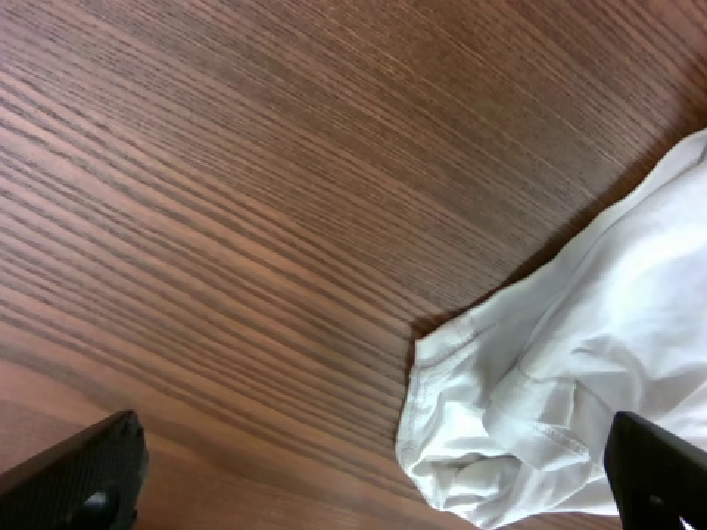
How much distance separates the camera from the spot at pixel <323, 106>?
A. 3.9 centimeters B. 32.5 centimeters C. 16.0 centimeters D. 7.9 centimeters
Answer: C
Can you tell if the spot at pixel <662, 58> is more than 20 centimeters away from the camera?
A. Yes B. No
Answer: B
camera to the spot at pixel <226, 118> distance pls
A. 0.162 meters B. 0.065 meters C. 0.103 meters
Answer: A
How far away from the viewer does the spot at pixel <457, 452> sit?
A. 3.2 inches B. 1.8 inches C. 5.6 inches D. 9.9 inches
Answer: D
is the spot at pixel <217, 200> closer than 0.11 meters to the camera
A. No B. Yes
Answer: A
